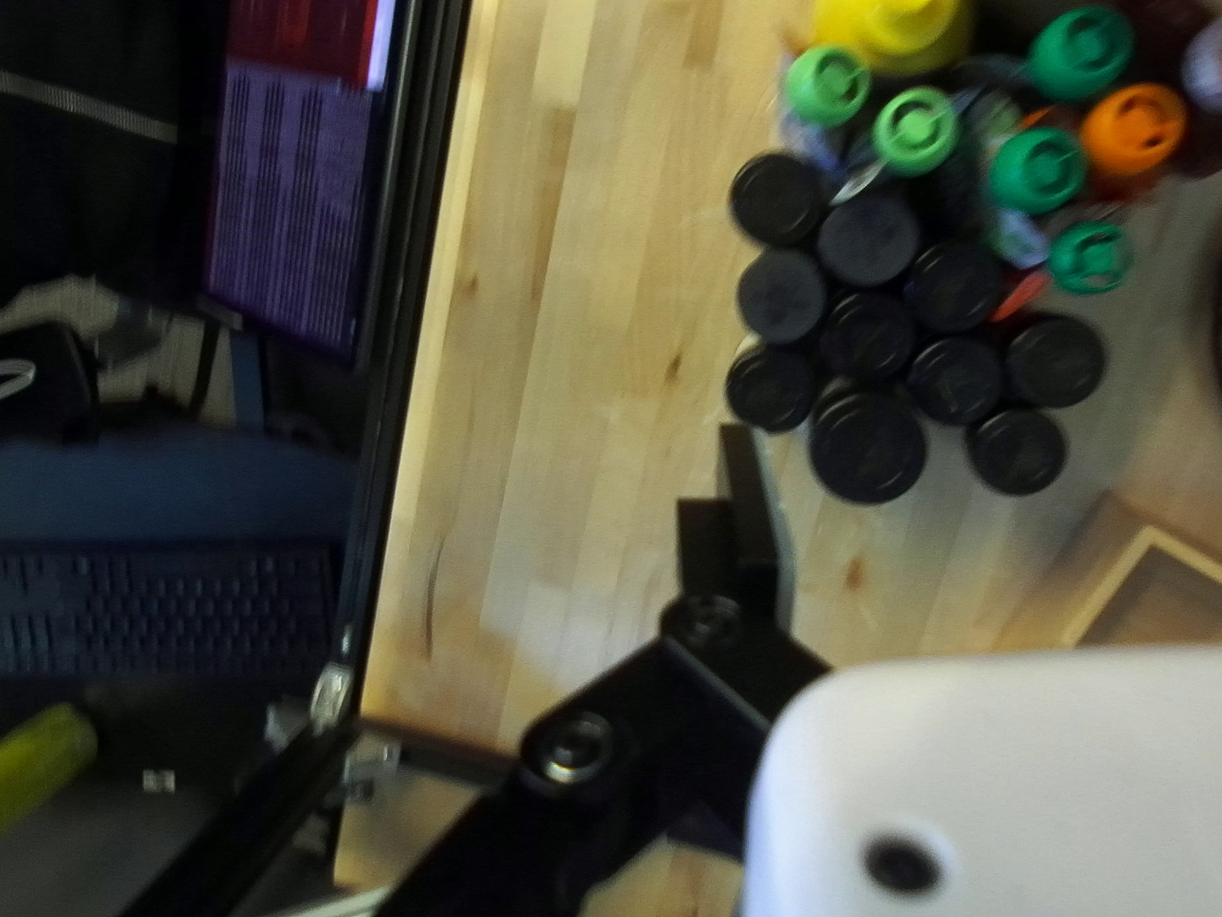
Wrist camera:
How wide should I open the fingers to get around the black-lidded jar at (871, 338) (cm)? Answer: It measures about 4.4 cm.
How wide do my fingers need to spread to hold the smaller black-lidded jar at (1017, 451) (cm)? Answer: My estimate is 4.4 cm.
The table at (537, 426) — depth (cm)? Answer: 56.9 cm.
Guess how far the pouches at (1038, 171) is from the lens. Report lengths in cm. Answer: The pouches at (1038, 171) sits about 35.1 cm away.
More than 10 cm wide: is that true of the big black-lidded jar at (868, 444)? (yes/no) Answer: No
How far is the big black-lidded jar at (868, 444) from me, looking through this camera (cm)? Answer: The depth is 41.7 cm.
